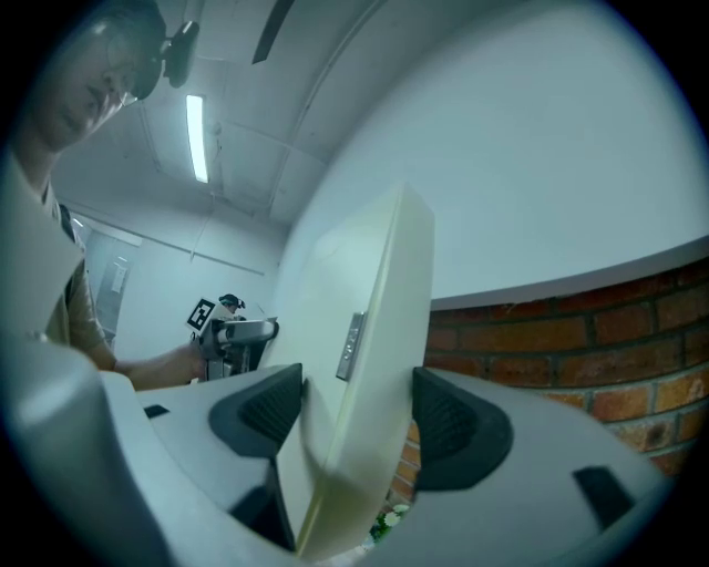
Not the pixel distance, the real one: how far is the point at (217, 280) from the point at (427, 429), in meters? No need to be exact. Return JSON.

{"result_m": 3.0}

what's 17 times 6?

17 times 6 is 102.

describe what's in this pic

A gripper with black finger pads holds a cream-colored panel with a small metal plate on it, with a person at the left and a white and brick wall at the right.

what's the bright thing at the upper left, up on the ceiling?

A fluorescent light

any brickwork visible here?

Yes, there's a brick wall on the right side.

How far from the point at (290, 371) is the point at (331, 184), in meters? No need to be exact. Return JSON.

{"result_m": 1.3}

